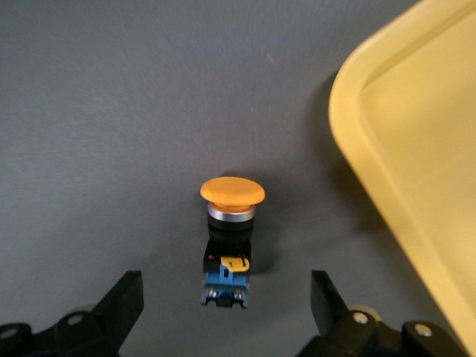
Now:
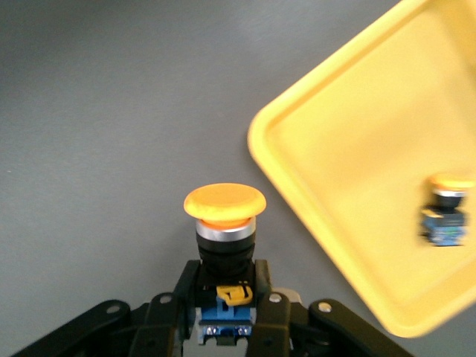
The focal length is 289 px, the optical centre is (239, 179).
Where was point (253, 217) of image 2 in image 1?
moved
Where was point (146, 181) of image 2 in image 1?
[140, 173]
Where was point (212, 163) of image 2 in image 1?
[252, 146]
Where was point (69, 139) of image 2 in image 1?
[9, 94]
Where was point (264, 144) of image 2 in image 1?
[359, 116]
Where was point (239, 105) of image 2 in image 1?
[309, 42]
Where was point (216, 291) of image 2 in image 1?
moved
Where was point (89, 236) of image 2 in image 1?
[51, 254]
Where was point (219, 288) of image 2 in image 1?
moved
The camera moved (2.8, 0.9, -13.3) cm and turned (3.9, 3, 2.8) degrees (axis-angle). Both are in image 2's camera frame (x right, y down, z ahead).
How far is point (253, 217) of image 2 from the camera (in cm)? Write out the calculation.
In image 1: it moved, so can't triangulate
Depth by eye ~ 13.9 cm
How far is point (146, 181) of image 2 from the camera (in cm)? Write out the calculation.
In image 1: (140, 173)
Lens distortion: small
Without the rotation = (140, 173) rotated by (-3.9, -3, -2.8) degrees = (123, 198)
Shift in x = 123 - 146 = -23 px
Pixels from centre = 123 - 239 = -116 px
Depth = (focal length * move right - pixels from centre * move ahead) / shift = (289 * 2.8 - (-116) * (-13.3)) / (-23) = (809.2 - 1542.8) / (-23) = -733.6 / (-23) = 31.9 cm
